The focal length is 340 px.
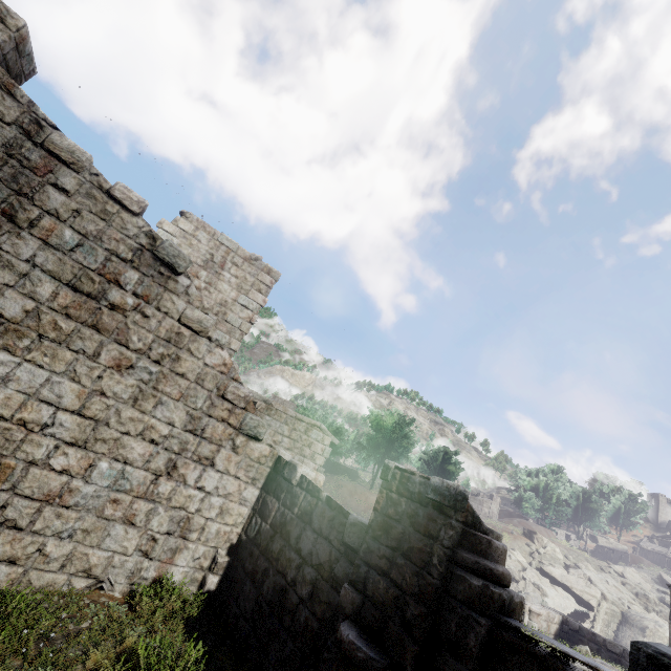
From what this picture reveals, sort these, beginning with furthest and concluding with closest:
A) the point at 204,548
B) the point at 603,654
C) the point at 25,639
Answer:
the point at 603,654 > the point at 204,548 > the point at 25,639

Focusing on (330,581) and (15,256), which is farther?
(15,256)

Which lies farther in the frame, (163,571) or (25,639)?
(163,571)

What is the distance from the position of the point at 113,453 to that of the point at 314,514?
397 cm

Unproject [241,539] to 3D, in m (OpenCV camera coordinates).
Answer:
(-2.12, 4.61, 7.58)

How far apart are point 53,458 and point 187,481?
2.37 meters

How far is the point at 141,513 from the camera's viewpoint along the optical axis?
6.57 m

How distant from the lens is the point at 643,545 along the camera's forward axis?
73750mm

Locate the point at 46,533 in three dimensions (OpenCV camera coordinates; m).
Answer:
(-4.92, 3.37, 5.71)

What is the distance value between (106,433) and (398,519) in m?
5.49

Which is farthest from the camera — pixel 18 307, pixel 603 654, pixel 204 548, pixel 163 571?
pixel 603 654

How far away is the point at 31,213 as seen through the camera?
19.4 feet

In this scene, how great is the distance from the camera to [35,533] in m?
5.63

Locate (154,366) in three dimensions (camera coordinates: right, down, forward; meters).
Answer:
(-3.71, 0.63, 6.88)

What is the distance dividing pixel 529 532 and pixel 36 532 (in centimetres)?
5888

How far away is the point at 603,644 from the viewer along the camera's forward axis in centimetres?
1606

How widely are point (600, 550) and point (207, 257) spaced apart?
95472 millimetres

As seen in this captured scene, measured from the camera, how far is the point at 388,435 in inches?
1971

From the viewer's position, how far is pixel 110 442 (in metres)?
6.34

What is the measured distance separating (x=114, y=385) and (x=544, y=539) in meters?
59.1

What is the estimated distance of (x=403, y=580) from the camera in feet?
13.6

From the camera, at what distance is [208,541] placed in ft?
24.0

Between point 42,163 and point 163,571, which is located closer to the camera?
point 42,163
